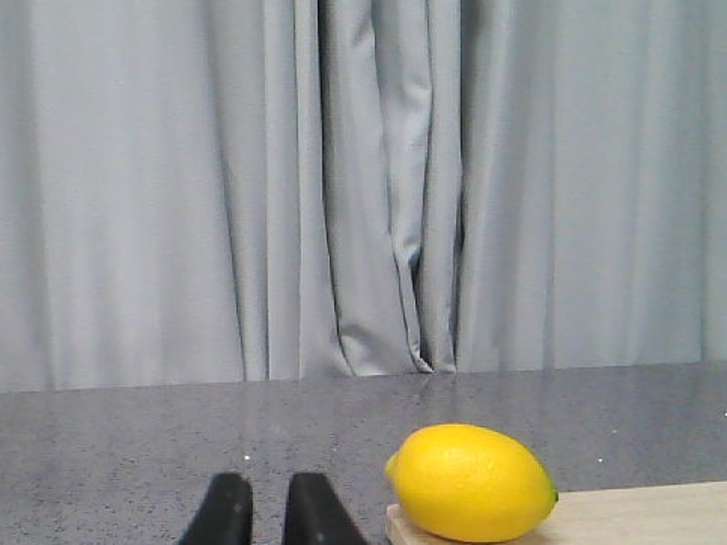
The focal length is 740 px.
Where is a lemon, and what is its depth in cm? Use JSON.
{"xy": [468, 481], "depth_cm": 39.4}
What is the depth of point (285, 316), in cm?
78.0
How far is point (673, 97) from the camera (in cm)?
78.0
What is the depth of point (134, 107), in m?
0.718
